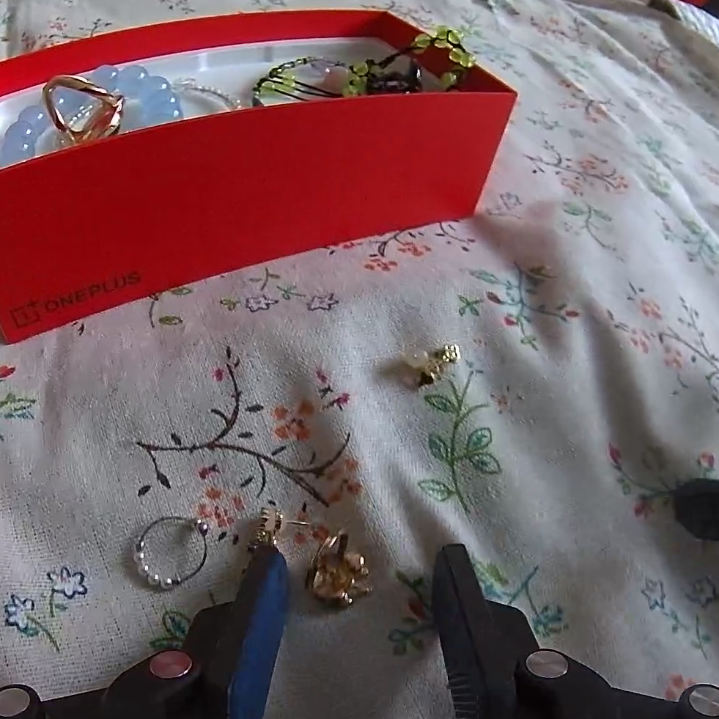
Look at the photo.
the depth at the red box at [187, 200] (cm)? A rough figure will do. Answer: Its depth is about 14 cm.
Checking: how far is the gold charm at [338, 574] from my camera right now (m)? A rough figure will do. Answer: About 0.12 m.
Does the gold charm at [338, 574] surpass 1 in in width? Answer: No
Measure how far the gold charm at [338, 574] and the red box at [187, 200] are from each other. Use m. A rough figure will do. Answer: approx 0.11 m
